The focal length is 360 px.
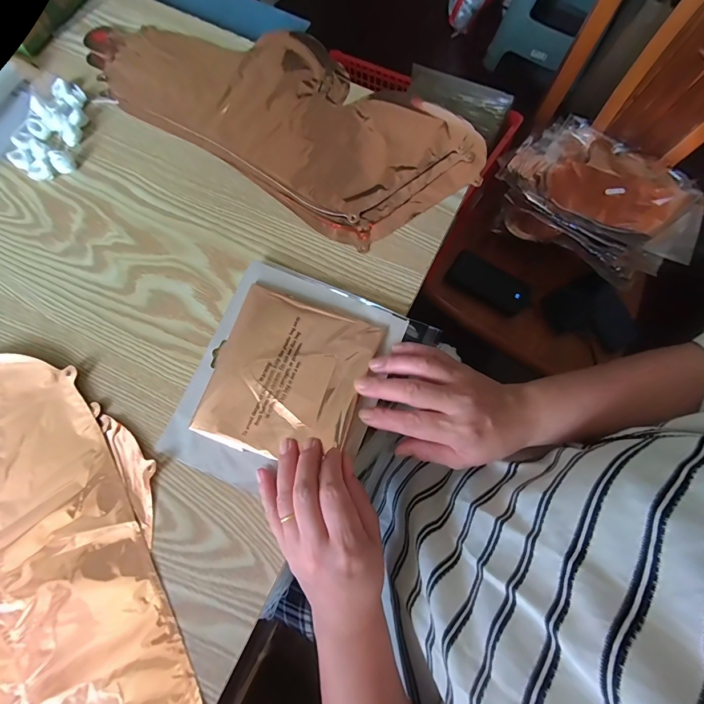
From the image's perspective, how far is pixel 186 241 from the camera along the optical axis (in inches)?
14.50

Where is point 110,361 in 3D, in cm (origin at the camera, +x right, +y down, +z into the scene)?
(-22.4, 0.9, 33.4)

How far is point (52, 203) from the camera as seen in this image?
378 mm

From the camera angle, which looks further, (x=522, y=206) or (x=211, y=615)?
(x=522, y=206)

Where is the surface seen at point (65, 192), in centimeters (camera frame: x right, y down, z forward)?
(-30.5, -17.0, 38.2)

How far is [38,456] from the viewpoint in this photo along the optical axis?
307 mm

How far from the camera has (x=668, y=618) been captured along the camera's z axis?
16.2 cm

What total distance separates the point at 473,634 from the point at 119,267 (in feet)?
1.400

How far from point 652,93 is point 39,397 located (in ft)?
3.390

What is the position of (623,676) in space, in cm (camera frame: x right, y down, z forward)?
(11.5, 13.8, 15.2)

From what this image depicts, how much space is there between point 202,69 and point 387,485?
53.2 cm

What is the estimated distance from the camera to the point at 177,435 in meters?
0.315

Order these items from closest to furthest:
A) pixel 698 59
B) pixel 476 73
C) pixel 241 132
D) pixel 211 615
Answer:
pixel 211 615
pixel 241 132
pixel 698 59
pixel 476 73

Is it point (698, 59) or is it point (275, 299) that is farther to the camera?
point (698, 59)

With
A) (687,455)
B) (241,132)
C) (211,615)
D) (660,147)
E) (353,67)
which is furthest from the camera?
(353,67)

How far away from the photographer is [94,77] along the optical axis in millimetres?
424

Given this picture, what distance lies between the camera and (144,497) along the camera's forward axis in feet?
0.986

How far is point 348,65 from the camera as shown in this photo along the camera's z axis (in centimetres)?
80.9

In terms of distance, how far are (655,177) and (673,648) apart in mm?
830

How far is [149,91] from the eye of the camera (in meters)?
0.419

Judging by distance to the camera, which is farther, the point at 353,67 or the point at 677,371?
the point at 353,67

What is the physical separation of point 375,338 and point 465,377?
8.6 cm

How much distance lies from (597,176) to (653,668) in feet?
2.643
